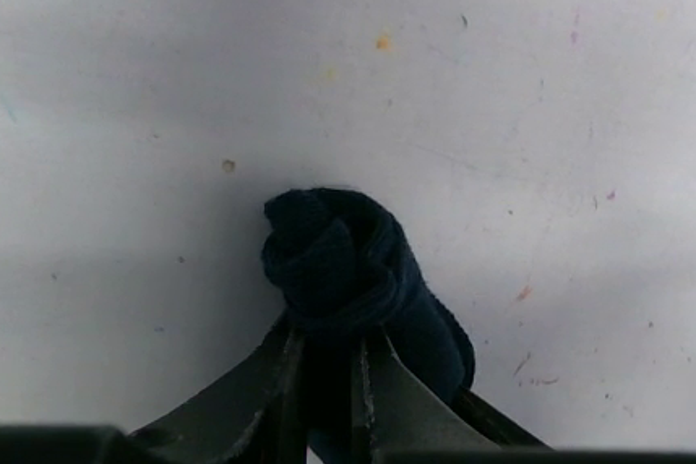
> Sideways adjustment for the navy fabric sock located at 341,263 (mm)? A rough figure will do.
2 to the right
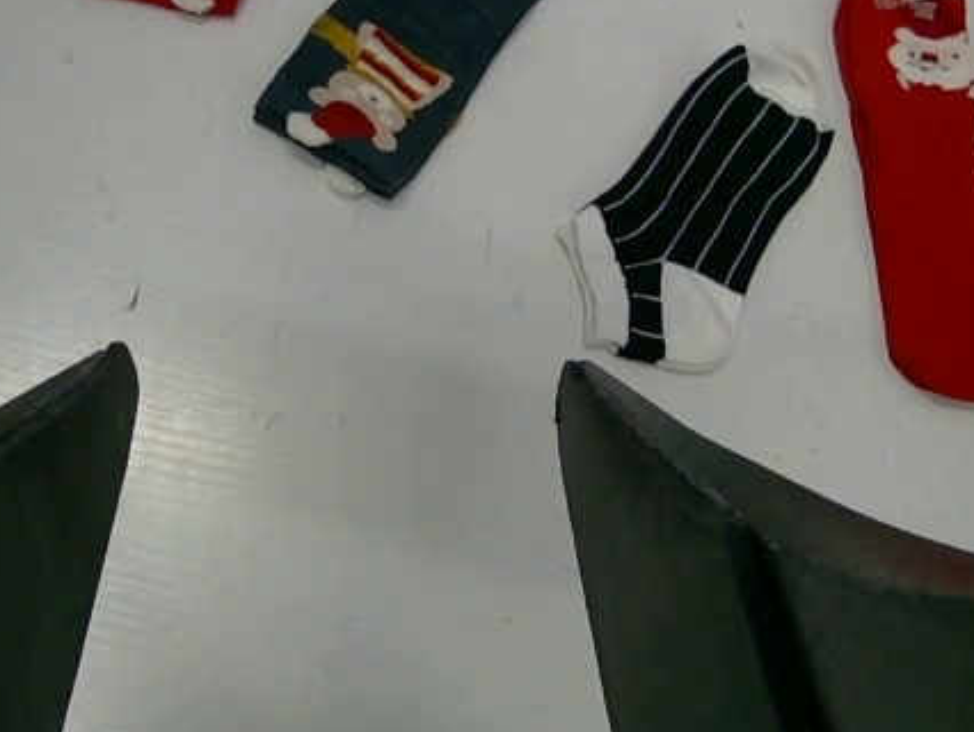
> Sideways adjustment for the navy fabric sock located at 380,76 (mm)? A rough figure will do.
2 to the right
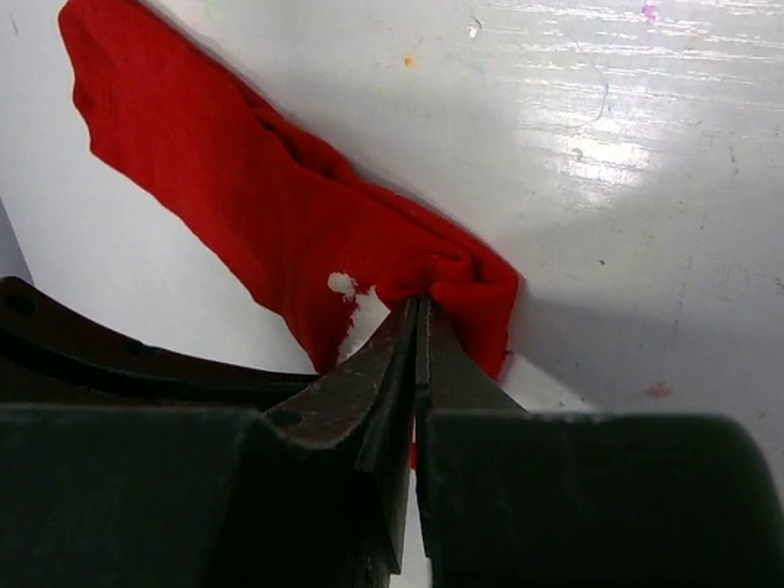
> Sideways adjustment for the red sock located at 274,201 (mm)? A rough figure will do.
46 to the left
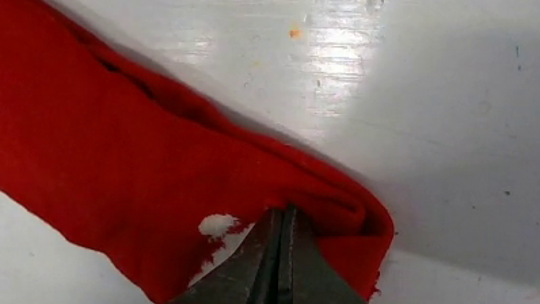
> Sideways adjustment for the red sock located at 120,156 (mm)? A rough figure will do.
49 to the left
